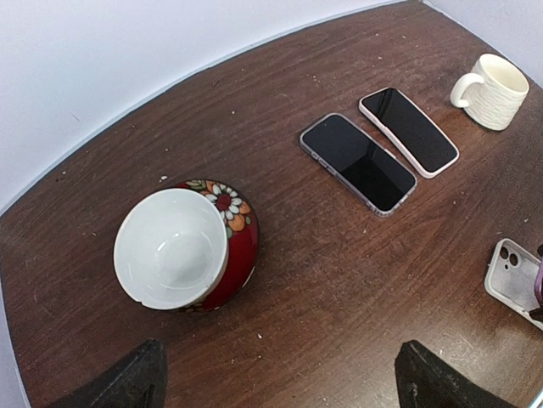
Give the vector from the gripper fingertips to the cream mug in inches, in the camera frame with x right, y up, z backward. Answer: (12.0, 8.9, -8.6)
